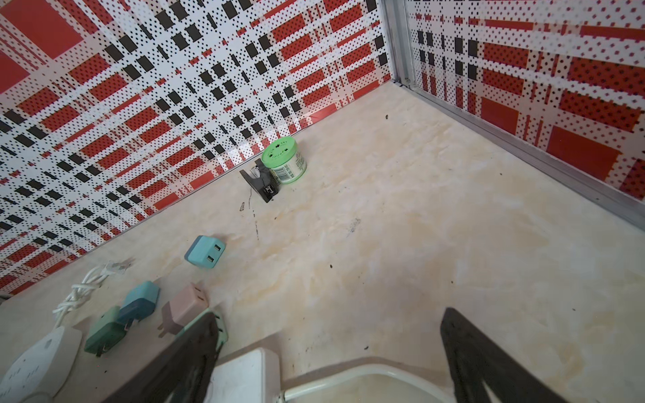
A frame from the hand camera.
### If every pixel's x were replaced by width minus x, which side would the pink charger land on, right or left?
Right

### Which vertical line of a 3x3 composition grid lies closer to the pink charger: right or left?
Left

